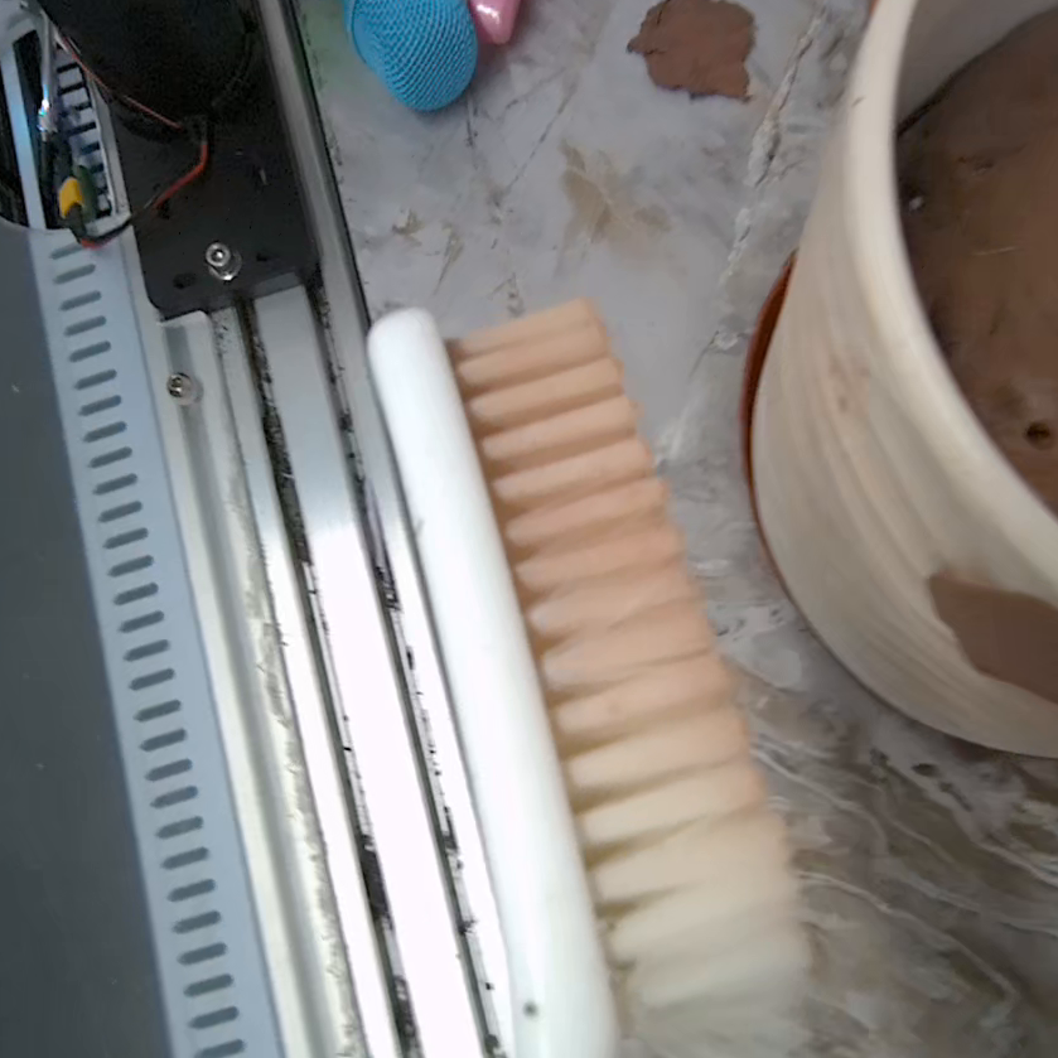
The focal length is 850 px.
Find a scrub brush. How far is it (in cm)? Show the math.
Position in the image: (641, 873)
Endpoints: (486, 858), (780, 819)
Size in the image = sqrt((780 - 486)^2 + (858 - 819)^2) = 297 px
Actual size: about 3.1 cm
Distance = focal length * actual size / size in the image = 850 * 3.1 / 297 = 8.9 cm
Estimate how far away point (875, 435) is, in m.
0.173
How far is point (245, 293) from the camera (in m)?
0.346
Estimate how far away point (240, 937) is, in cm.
31.3
